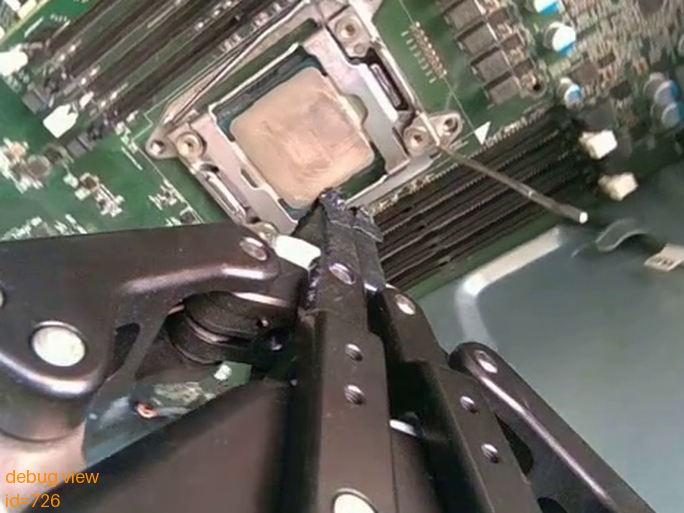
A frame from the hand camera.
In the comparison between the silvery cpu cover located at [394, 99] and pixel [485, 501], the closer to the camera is pixel [485, 501].
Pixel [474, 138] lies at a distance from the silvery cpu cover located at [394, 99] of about 37 mm.
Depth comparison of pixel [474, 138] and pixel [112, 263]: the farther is pixel [474, 138].
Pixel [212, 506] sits 62 mm from the camera.
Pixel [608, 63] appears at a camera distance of 212 mm.
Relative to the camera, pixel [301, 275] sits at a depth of 122 mm.
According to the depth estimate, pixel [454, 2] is 196 mm from the camera.
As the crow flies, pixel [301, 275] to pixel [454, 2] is 123 mm.
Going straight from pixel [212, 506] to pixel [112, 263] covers 40 mm.
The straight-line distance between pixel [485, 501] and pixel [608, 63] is 186 mm.
